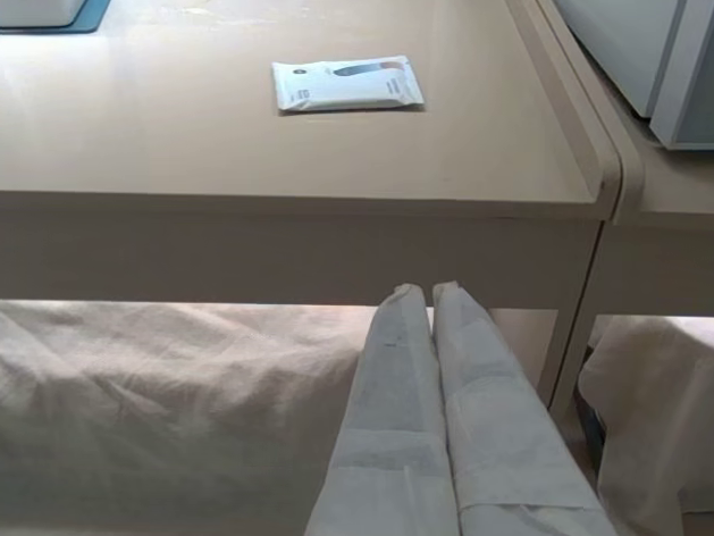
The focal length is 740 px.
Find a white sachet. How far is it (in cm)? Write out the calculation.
Location: (362, 83)
Edges: (276, 88), (415, 81)
Size in the image = √((415 − 276)² + (88 − 81)²) = 139 px
Actual size ≈ 12.2 cm
Depth = focal length × actual size / size in the image = 740 × 12.2 / 139 = 64.9 cm
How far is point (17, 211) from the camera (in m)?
0.53
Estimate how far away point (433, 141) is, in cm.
58.7
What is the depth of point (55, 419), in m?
0.85
